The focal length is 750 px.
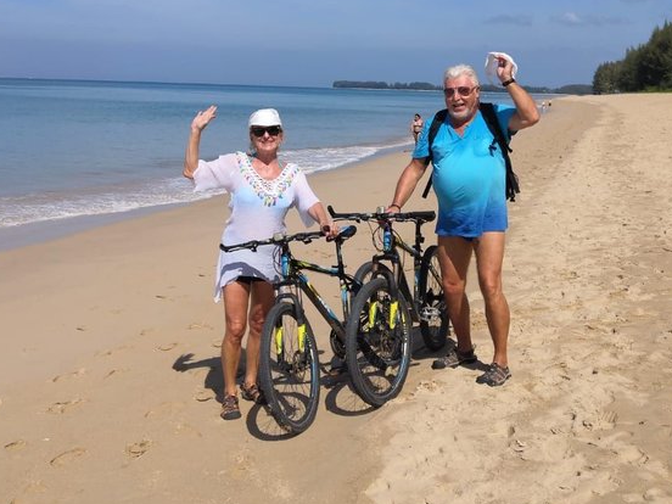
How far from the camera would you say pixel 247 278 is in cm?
447

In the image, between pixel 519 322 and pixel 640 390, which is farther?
pixel 519 322

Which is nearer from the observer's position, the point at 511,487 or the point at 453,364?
the point at 511,487

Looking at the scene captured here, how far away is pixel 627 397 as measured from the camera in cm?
436

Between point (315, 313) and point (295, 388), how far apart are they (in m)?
2.28

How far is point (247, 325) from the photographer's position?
483 centimetres

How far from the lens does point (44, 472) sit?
406cm

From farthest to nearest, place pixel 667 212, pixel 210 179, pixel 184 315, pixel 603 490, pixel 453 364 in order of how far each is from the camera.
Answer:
pixel 667 212 > pixel 184 315 > pixel 453 364 > pixel 210 179 > pixel 603 490

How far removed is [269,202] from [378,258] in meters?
0.84

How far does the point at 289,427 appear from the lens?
4.34 meters

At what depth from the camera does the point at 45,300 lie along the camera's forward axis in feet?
24.1

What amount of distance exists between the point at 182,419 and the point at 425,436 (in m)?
1.50

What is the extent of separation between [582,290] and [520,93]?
2.94m

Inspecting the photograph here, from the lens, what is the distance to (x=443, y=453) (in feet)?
13.1

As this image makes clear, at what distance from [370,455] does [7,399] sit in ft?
8.19

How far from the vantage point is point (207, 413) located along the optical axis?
4752 millimetres

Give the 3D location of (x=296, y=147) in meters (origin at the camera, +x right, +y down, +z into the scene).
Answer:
(-1.56, -4.12, 29.55)

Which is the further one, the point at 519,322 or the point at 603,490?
the point at 519,322

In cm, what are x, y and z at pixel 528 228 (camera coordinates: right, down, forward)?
(247, -31, 961)

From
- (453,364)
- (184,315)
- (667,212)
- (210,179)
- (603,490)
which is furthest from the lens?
(667,212)

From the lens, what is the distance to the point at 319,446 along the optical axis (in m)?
4.28

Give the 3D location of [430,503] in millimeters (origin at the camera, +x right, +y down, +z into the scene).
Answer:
(435, 1151, 3535)

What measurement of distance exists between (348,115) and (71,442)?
61.9 metres
